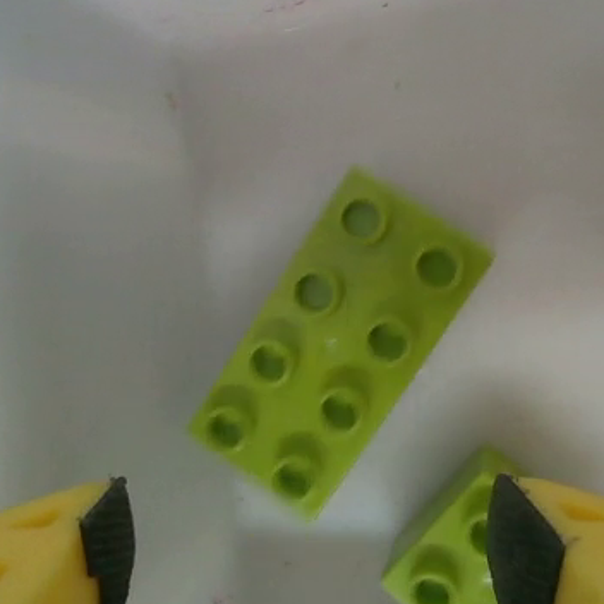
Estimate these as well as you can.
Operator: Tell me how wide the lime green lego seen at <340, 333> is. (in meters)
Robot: 0.031 m.
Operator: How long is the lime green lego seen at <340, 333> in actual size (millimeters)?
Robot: 62 mm.
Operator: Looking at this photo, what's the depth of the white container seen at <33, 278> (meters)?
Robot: 0.111 m.
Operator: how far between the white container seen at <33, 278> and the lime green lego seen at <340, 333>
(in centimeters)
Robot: 5.6 cm.
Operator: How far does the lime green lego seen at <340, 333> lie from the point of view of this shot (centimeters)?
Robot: 13.0 cm.
